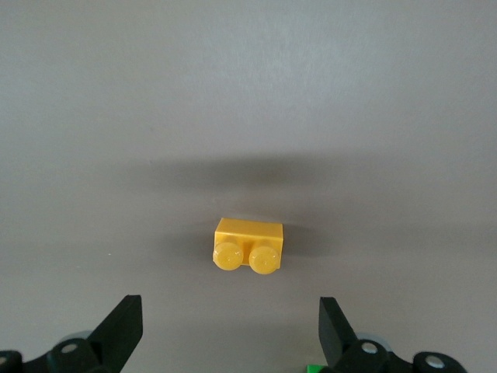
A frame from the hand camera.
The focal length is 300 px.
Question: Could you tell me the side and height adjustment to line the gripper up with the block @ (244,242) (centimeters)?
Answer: right by 0.4 cm, up by 0.6 cm

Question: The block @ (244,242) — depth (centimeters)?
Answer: 26.7 cm

